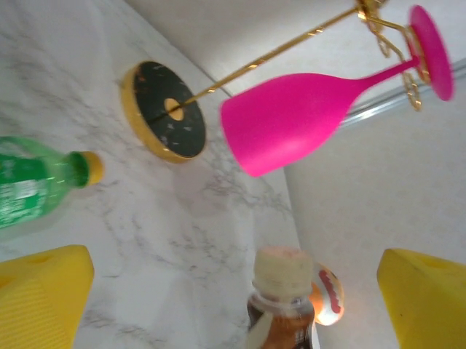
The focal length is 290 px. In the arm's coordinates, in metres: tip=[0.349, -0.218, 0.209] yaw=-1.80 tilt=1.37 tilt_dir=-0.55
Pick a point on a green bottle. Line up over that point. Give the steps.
Green bottle: pixel (32, 188)
Going straight down, the gripper lands: left of the image
Error right in the image ≈ -0.027 m (measured in the arm's xy plane; from this camera angle, the point appears right of the landing spot)
Error up in the image ≈ 0.068 m
Image right, in the arm's axes = (cos(yaw), sin(yaw)) = (cos(-1.80), sin(-1.80)) = (-0.227, -0.974)
Image up, in the arm's axes = (-sin(yaw), cos(yaw)) = (0.974, -0.227)
Move = error right · image right + error up · image up = -0.027 · (-0.227, -0.974) + 0.068 · (0.974, -0.227) = (0.072, 0.011) m
Goal = tip + move = (0.349, -0.218) + (0.072, 0.011) = (0.421, -0.207) m
Length of the move = √(0.072² + 0.011²) = 0.073 m
Lined up already (within 0.02 m)? 0.073 ≥ 0.02, so no
